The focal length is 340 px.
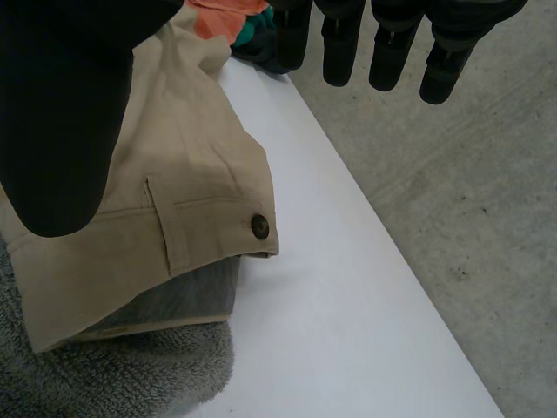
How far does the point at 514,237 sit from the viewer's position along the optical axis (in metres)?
0.57

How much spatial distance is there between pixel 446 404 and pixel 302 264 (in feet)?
0.93

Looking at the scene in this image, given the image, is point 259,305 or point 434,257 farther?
point 434,257

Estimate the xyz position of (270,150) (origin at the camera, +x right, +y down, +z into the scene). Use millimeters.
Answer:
(-8, -84, 518)

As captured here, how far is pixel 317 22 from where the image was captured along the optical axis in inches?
32.48

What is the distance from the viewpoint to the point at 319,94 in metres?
0.81

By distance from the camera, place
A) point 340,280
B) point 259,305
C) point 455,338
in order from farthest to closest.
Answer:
point 455,338
point 340,280
point 259,305

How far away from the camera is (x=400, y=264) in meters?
0.64

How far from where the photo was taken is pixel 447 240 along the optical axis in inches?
24.93

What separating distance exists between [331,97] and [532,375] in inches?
25.50

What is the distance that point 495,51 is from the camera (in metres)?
0.59

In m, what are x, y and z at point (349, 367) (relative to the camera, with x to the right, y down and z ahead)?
(0.077, 0.168, 0.355)

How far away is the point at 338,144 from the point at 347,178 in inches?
4.00

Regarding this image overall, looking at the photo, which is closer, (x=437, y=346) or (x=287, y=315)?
(x=287, y=315)

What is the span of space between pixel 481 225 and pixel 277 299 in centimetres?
45.0

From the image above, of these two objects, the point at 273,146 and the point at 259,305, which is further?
the point at 273,146

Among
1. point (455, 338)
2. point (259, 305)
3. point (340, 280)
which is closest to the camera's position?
point (259, 305)

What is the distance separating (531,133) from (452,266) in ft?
0.85

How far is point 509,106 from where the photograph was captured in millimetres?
578

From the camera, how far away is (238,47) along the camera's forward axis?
62.8cm

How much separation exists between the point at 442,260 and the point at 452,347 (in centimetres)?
15.0

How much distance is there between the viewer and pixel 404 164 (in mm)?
687

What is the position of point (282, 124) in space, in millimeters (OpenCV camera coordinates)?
(13, -146, 618)
